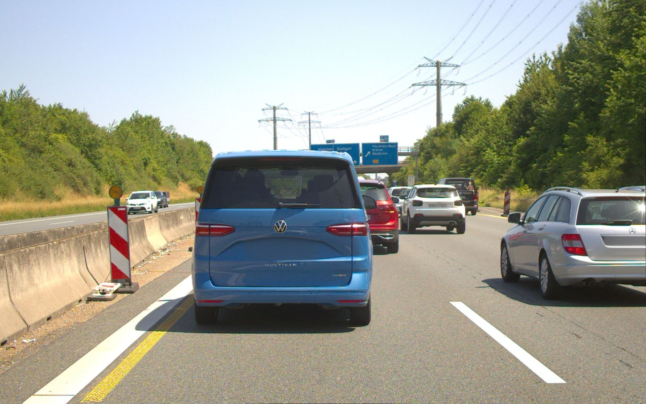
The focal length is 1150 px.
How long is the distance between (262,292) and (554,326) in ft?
10.6

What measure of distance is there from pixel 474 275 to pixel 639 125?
37.4 m

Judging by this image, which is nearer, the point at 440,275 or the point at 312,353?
the point at 312,353

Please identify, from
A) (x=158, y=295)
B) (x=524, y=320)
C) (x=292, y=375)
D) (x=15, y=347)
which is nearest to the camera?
(x=292, y=375)

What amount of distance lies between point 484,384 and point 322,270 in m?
3.02

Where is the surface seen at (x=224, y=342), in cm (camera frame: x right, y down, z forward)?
(-92, 137, 1101)

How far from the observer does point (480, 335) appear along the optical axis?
11560 millimetres

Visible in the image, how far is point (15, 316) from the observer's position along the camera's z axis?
1119 centimetres

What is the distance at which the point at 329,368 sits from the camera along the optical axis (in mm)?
9543

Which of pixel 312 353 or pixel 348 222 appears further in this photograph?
pixel 348 222

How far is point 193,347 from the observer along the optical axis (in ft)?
35.1

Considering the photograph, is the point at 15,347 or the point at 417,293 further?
the point at 417,293

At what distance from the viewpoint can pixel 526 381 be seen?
8.97 m

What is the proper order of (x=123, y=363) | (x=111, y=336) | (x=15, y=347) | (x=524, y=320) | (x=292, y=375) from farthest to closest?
(x=524, y=320) → (x=111, y=336) → (x=15, y=347) → (x=123, y=363) → (x=292, y=375)

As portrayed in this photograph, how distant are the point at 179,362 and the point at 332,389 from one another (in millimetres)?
1798

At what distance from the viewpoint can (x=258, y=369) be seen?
952 cm

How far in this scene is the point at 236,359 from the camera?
10038mm

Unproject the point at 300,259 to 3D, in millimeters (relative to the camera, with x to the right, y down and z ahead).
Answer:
(-206, 607, 11560)

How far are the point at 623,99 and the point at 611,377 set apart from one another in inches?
2155

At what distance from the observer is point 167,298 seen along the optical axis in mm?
15419

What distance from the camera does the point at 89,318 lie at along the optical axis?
42.6 ft

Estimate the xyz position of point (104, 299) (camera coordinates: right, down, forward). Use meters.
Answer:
(-2.77, 1.29, 14.78)

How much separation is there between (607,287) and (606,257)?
0.45 meters
